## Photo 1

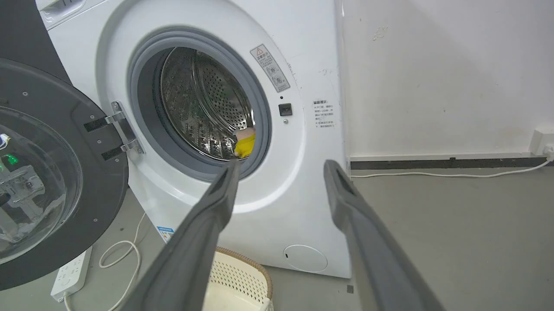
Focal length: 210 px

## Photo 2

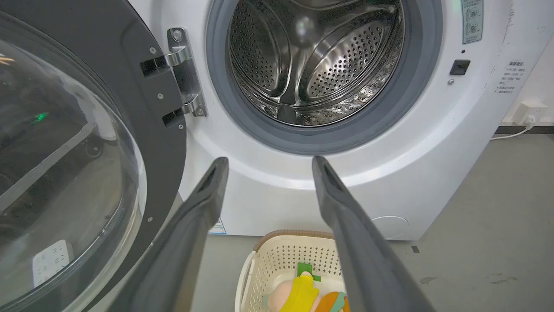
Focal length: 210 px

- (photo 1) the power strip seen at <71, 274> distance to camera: 0.704 m.
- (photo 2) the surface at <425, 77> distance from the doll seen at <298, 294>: 0.459 m.
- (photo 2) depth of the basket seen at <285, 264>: 0.525 m.
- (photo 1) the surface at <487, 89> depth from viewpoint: 0.673 m.
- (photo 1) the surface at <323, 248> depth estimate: 0.499 m.
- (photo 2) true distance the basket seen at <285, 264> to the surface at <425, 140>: 0.416 m.
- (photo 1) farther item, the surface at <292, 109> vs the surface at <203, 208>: The surface at <292, 109>.
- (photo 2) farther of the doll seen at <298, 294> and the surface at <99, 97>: The doll seen at <298, 294>.
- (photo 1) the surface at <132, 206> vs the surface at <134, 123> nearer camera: The surface at <134, 123>.
